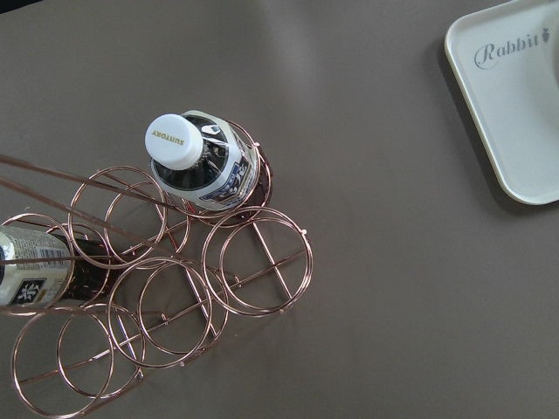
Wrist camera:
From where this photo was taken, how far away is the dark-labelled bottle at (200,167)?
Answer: 0.259 meters
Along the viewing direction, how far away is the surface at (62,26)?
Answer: 0.510 meters
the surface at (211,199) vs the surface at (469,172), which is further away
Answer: The surface at (469,172)
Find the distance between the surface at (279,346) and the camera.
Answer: 0.416 meters
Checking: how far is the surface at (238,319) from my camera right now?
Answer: 0.425 meters
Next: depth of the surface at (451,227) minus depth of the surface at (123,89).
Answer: -0.067 meters
